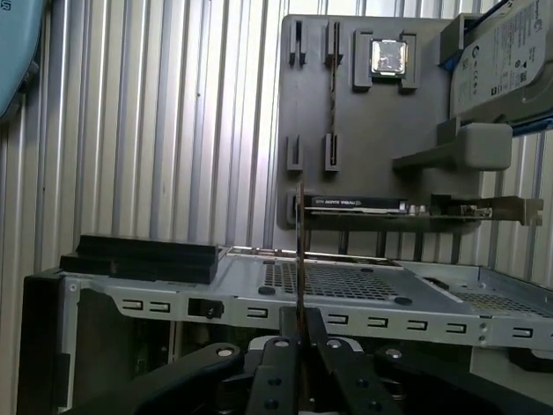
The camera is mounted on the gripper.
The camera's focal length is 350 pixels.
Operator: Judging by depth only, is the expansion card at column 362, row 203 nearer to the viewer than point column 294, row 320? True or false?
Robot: false
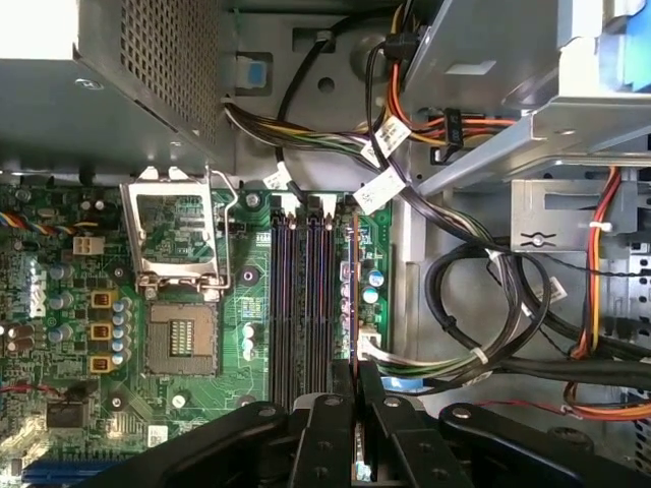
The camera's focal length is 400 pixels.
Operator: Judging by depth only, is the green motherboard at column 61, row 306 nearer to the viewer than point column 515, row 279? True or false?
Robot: false
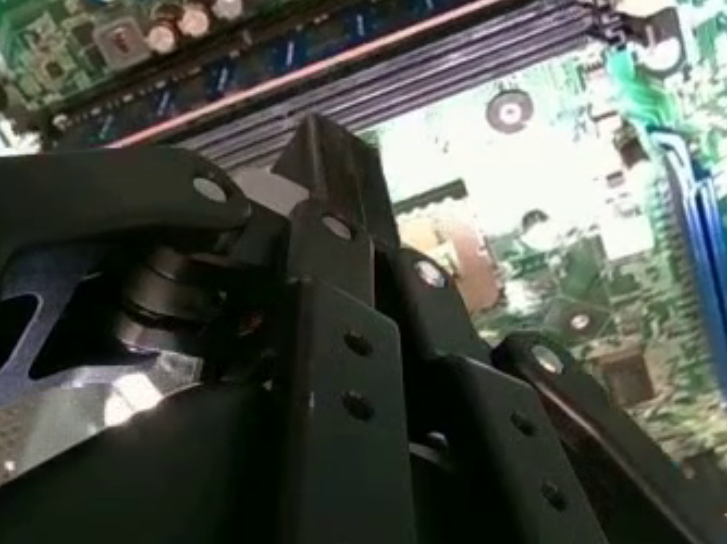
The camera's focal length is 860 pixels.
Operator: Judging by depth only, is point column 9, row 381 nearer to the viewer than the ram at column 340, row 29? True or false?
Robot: true
